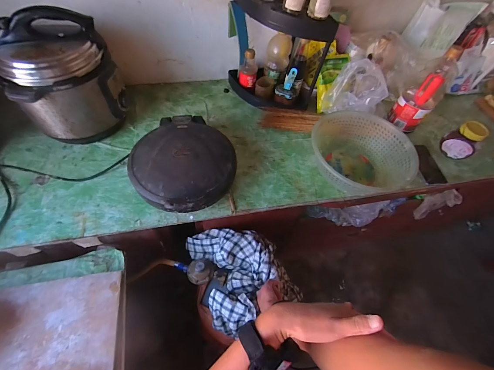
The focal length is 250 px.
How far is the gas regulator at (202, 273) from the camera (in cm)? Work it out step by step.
Endpoints: (186, 272), (214, 272)
True span: about 8.8 cm
Apparent span = 214 - 186 = 28 px
Distance = focal length * true span / apparent span = 250 * 8.8 / 28 = 78.6 cm
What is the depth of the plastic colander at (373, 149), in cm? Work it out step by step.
Endpoints: (314, 153), (417, 153)
True span: about 31.8 cm
Apparent span = 417 - 314 = 103 px
Distance = focal length * true span / apparent span = 250 * 31.8 / 103 = 77.2 cm
